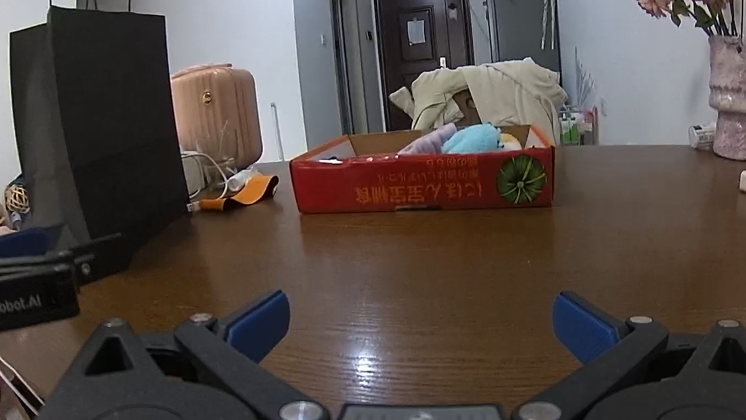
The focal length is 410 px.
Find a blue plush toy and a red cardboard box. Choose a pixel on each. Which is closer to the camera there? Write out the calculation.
Blue plush toy: pixel (480, 137), depth ≈ 53.8 cm
Red cardboard box: pixel (359, 172), depth ≈ 47.9 cm
Comparison: 47.9 < 53.8
Closer: red cardboard box
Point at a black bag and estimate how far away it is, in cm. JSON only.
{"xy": [92, 100], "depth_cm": 36.2}
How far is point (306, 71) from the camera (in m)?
2.990
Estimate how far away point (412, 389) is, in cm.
20.4
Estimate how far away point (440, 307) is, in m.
0.282
